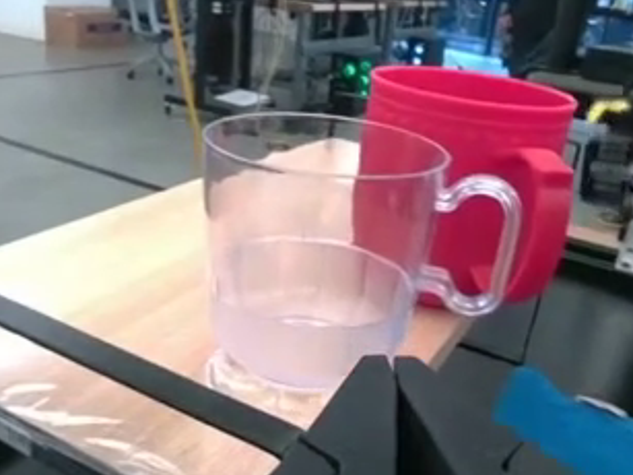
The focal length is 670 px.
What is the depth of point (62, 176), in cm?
328.1
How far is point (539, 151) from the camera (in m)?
0.234
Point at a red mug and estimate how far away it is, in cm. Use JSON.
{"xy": [493, 116], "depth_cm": 24.2}
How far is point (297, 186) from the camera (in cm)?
17.0
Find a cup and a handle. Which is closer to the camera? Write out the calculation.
Cup: at (318, 279), depth ≈ 18.2 cm
Handle: at (475, 306), depth ≈ 21.1 cm
Comparison: 18.2 < 21.1
Closer to the camera: cup
